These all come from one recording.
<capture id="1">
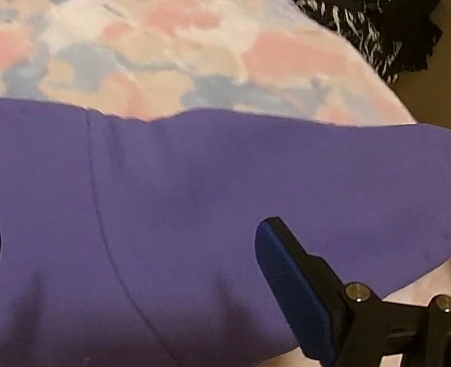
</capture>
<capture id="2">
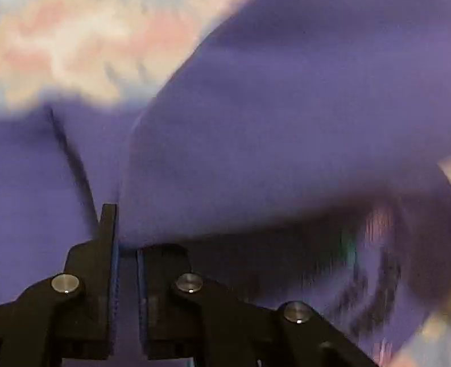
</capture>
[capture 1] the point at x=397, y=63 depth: 86 cm
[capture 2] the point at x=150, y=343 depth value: 7 cm
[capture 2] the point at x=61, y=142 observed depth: 26 cm
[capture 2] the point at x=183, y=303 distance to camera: 8 cm
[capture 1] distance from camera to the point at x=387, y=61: 84 cm
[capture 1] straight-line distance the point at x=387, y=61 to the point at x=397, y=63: 5 cm
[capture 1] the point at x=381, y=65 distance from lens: 85 cm
